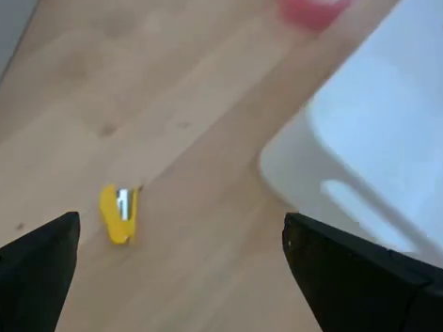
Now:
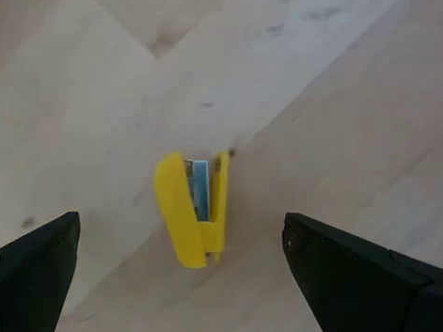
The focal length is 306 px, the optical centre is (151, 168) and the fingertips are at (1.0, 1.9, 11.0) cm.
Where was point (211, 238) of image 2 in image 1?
[129, 228]
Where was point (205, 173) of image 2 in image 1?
[126, 195]
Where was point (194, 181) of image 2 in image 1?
[120, 199]
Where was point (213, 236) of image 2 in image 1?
[129, 227]
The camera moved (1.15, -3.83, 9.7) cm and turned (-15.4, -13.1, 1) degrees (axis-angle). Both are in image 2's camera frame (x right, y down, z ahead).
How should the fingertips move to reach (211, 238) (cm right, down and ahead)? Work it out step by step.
Same point in image 1: (129, 228)
Lens distortion: small
With the camera's turn undone = (129, 228) rotated by (15.4, 13.1, -1) degrees = (200, 145)
Shift in y = 145 - 238 = -93 px
Pixels from centre = 145 - 168 = -23 px
Depth = (focal length * move down - pixels from centre * move ahead) / shift = (306 * (-3.83) - (-23) * 9.7) / (-93) = (-1171.98 - (-223.1)) / (-93) = -948.88 / (-93) = 10.2 cm
Right of the camera = (x - centre x) * depth / focal length = (211 - 151) * 10.2 / 306 = 2.0 cm
Down from the camera = (y - centre y) * depth / focal length = (238 - 168) * 10.2 / 306 = 2.3 cm
Offset = (right, down, depth) - fingertips = (2.0, 2.3, 10.2) - (1.0, 1.9, 11.0) = (1.0, 0.4, -0.8) cm
Would the fingertips close on that exact spot? yes
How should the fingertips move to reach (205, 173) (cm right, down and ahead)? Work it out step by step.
Same point in image 1: (126, 195)
Lens distortion: small
With the camera's turn undone = (126, 195) rotated by (15.4, 13.1, -1) degrees = (197, 111)
Shift in y = 111 - 173 = -62 px
Pixels from centre = 111 - 168 = -57 px
Depth = (focal length * move down - pixels from centre * move ahead) / shift = (306 * (-3.83) - (-57) * 9.7) / (-62) = (-1171.98 - (-552.9)) / (-62) = -619.08 / (-62) = 10.0 cm
Right of the camera = (x - centre x) * depth / focal length = (205 - 151) * 10.0 / 306 = 1.8 cm
Down from the camera = (y - centre y) * depth / focal length = (173 - 168) * 10.0 / 306 = 0.2 cm
Offset = (right, down, depth) - fingertips = (1.8, 0.2, 10.0) - (1.0, 1.9, 11.0) = (0.8, -1.7, -1.0) cm
Would the fingertips close on that exact spot? no
